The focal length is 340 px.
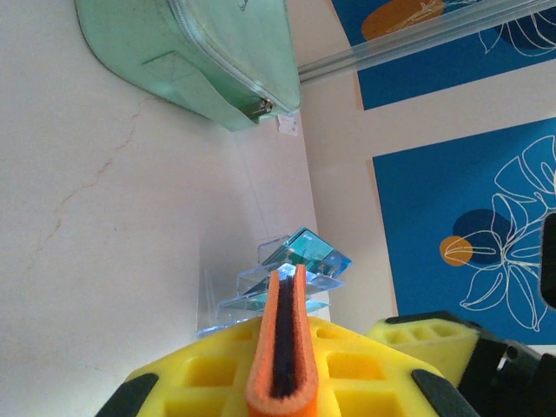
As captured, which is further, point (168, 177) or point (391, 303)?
point (391, 303)

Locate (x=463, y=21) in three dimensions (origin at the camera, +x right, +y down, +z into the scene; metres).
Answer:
(0.375, -0.378, 0.684)

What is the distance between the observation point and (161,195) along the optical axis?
1.003 ft

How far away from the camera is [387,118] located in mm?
759

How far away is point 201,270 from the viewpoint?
34.1cm

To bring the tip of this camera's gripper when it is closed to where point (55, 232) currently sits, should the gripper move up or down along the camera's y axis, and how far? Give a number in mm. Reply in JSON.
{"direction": "up", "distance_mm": 19}

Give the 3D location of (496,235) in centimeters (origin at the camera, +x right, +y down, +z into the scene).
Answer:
(42.9, 5.5, 66.6)

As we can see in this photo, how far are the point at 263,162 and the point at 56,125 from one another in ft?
1.059

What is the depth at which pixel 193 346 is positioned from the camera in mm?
74

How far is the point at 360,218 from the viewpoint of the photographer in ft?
2.514

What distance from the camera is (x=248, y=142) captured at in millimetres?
484

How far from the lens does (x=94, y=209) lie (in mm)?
242

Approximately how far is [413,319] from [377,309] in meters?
0.621

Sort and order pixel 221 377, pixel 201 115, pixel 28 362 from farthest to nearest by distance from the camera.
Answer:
1. pixel 201 115
2. pixel 28 362
3. pixel 221 377

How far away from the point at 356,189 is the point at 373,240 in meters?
0.119

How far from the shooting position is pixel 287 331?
75 mm

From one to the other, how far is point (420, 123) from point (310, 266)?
0.510 m

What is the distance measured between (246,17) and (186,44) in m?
0.121

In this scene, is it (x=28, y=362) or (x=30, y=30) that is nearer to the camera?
(x=28, y=362)

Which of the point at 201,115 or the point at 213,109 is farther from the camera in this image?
the point at 201,115

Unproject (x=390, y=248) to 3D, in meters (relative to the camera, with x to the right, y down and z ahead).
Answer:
(0.243, 0.089, 0.740)

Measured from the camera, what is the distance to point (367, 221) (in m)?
0.760

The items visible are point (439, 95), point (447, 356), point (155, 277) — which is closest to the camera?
point (447, 356)

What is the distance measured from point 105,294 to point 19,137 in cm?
11.5

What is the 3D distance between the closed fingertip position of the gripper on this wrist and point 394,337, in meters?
0.080

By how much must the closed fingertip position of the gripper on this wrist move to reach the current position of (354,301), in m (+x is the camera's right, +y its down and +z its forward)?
(0.167, 0.174, 0.666)

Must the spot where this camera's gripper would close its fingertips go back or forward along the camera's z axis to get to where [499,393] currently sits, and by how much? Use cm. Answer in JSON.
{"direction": "forward", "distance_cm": 5.7}
